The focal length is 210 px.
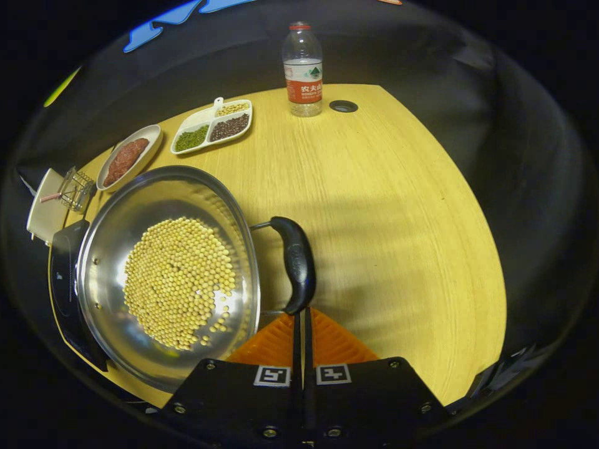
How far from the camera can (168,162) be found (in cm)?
30.2

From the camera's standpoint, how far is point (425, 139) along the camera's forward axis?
26.3 centimetres

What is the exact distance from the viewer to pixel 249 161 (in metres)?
0.27

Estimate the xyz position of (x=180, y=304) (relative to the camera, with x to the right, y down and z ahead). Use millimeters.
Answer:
(-134, 100, 179)

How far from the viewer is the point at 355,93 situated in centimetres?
34.4

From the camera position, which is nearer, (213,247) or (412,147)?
(213,247)

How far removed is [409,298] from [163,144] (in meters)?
0.53

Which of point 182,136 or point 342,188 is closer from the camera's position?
point 342,188

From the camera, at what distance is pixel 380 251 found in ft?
0.63

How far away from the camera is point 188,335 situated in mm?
161

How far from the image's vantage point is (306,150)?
0.27 meters

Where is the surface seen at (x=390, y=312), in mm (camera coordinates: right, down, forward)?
(89, 96, 162)

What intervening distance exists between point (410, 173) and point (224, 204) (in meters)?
0.23

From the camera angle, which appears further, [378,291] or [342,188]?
[342,188]

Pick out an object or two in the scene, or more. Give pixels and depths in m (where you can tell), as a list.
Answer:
- red label (304, 91): 0.254 m
- small wire basket (77, 189)
- white divided dish (213, 124): 0.311 m
- pale wooden table (397, 206): 0.214 m
- white toaster (45, 213)

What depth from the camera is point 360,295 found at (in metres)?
0.17

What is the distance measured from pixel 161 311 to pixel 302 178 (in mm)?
259

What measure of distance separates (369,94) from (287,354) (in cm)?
51.2
